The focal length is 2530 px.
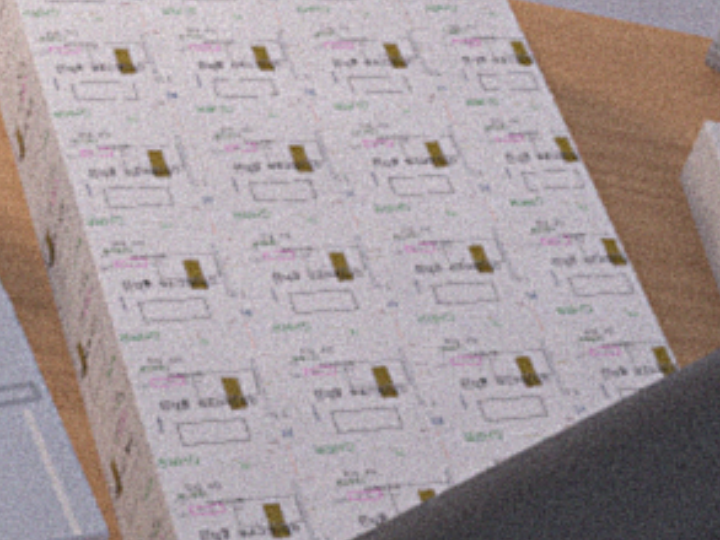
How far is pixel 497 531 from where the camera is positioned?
0.463 m

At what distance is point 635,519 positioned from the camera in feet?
1.537

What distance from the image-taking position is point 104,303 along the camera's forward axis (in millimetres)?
859

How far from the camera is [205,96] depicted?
93.7cm

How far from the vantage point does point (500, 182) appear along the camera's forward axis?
37.11 inches

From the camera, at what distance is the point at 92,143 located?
90.6 cm
